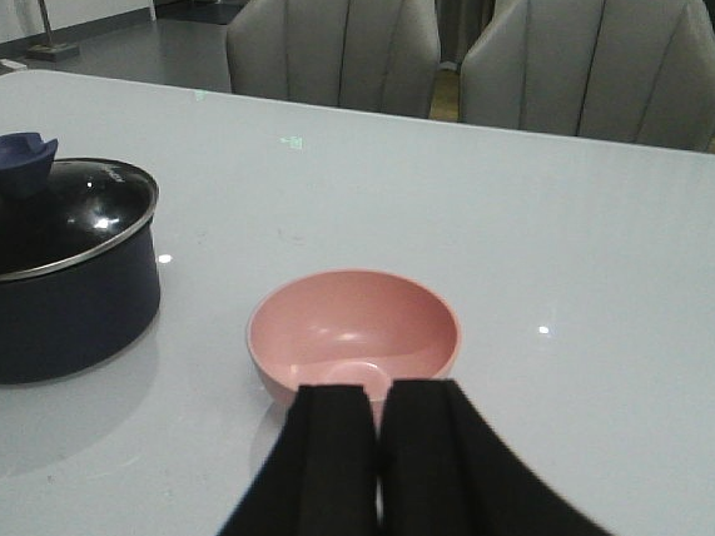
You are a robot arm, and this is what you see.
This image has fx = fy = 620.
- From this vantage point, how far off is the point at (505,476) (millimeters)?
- Depth: 83 millimetres.
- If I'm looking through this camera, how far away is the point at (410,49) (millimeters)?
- Maybe 1205 millimetres.
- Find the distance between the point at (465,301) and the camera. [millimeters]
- Roughly 514 millimetres from the viewpoint.
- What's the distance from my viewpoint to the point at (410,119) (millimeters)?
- Approximately 901 millimetres.
